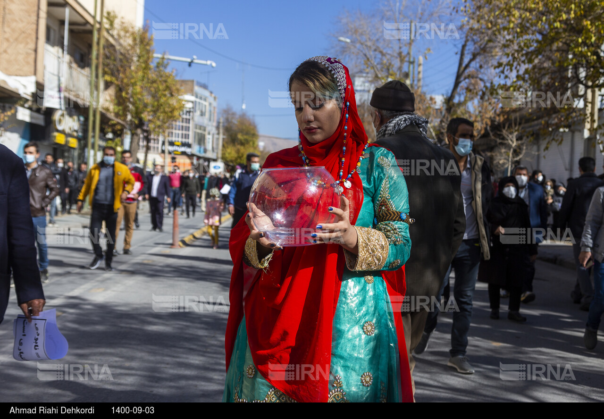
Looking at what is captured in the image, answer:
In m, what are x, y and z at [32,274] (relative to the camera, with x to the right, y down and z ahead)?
(-1.39, 0.34, 2.89)

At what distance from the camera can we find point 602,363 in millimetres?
5332

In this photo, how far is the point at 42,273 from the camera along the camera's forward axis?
8.21 m

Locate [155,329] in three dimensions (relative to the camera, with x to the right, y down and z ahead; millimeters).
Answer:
(-1544, 1261, 5902)

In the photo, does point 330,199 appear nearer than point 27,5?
Yes

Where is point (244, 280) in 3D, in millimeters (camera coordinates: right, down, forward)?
(-223, 276, 2162)

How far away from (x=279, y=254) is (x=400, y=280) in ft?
1.62

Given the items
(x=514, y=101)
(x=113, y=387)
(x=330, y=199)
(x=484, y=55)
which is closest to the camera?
(x=330, y=199)

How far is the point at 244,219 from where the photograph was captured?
205cm

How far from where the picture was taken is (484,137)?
36.8 meters

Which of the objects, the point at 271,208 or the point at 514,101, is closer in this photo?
the point at 271,208

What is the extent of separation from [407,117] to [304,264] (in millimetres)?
1811

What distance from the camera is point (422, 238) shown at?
319cm

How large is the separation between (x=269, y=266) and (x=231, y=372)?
45 cm

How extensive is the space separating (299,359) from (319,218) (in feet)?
1.70

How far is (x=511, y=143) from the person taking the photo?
87.4 feet

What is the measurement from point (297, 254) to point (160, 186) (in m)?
14.4

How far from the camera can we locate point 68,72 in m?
23.9

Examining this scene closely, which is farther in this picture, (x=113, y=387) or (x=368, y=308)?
(x=113, y=387)

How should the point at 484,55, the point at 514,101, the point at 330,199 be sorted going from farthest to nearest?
the point at 484,55, the point at 514,101, the point at 330,199

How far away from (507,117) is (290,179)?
97.2ft

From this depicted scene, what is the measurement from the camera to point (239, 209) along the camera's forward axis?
389 inches

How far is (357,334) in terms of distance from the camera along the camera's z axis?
1979mm
